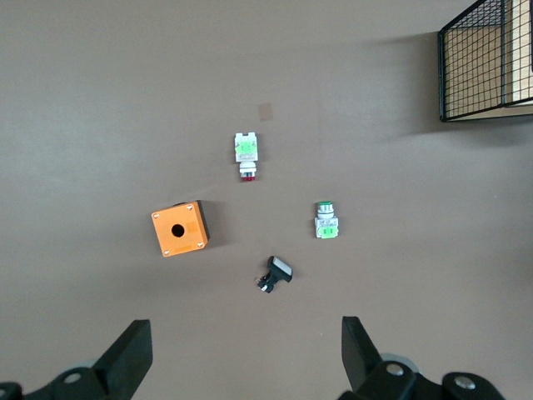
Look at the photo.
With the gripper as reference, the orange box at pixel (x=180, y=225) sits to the left.
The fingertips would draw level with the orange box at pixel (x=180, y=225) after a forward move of 15 inches.
